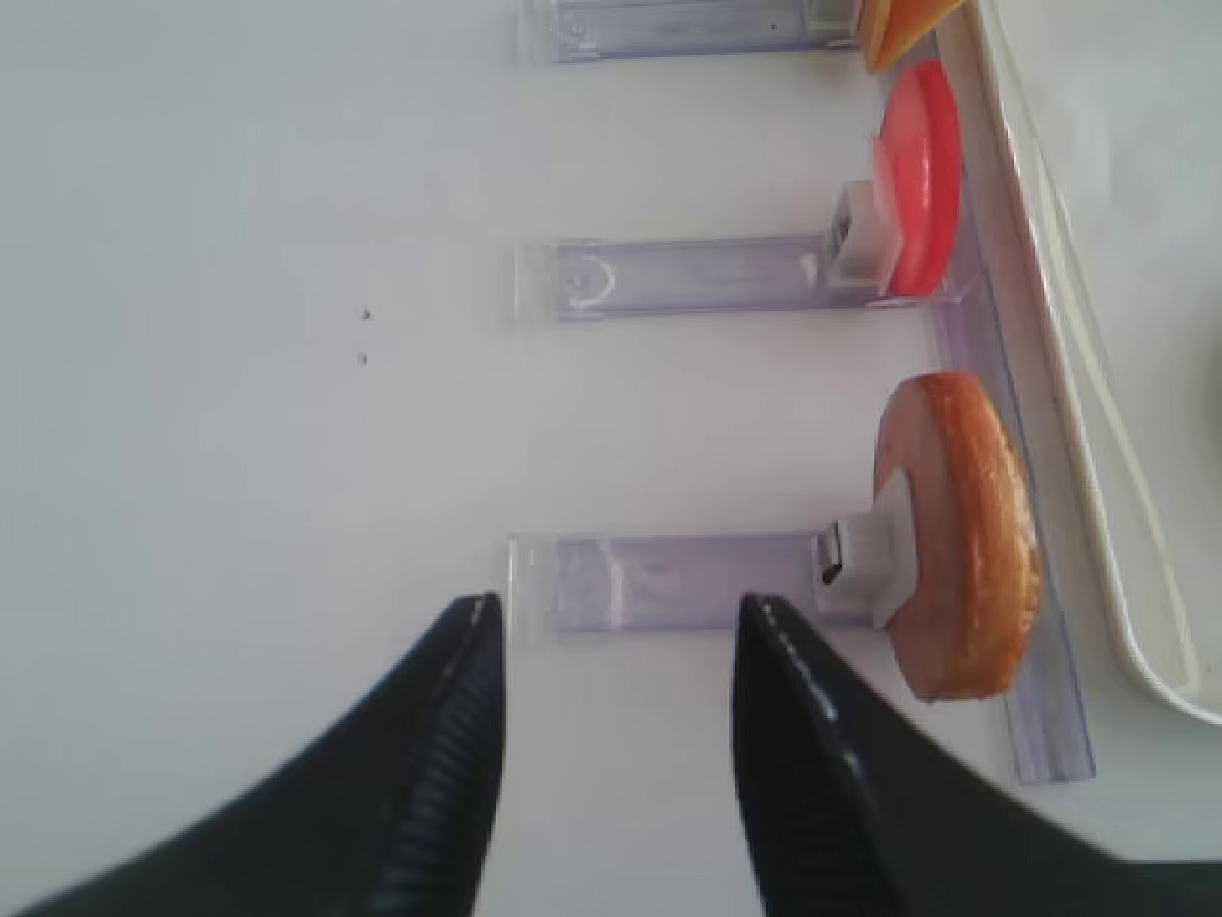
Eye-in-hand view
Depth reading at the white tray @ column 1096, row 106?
40.8 centimeters.
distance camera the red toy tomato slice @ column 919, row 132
Approximately 31.5 centimeters.
